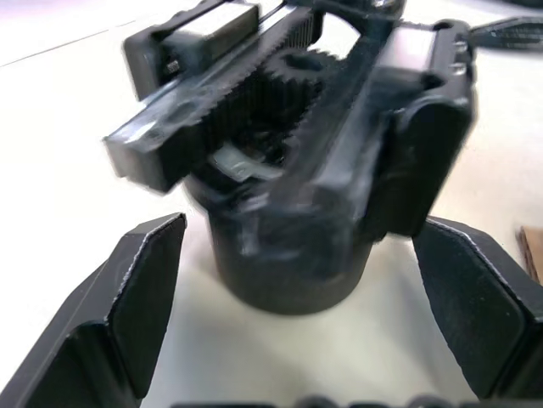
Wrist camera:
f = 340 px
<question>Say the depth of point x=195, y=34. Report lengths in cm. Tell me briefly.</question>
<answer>The range from the camera to point x=195, y=34 is 7 cm.</answer>
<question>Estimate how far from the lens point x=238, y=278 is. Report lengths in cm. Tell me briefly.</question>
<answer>Looking through the camera, point x=238, y=278 is about 9 cm away.</answer>
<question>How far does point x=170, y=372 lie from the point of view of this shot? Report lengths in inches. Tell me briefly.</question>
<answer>The camera is separated from point x=170, y=372 by 3 in.</answer>
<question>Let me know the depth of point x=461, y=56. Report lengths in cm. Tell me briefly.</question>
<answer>In this image, the depth of point x=461, y=56 is roughly 6 cm.</answer>
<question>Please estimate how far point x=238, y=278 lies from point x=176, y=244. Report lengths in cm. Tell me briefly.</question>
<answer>The distance separating point x=238, y=278 and point x=176, y=244 is roughly 2 cm.</answer>
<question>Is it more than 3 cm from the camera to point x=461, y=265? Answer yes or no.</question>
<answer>Yes</answer>
